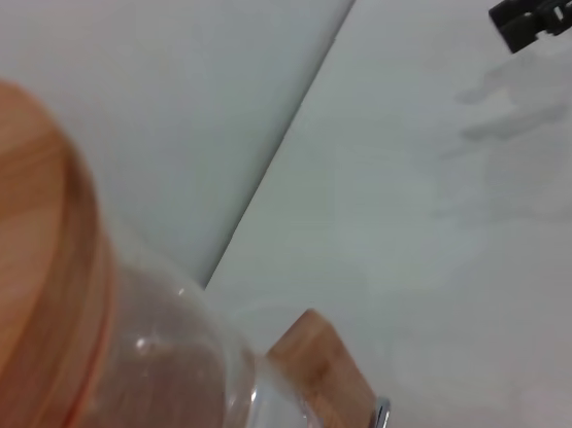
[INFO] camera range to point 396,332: 416 millimetres.
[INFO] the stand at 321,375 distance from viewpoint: 305 millimetres.
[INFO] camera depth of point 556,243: 412 millimetres.
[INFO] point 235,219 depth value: 536 millimetres.
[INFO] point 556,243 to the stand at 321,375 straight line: 200 millimetres.
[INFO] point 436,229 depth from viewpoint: 451 millimetres.
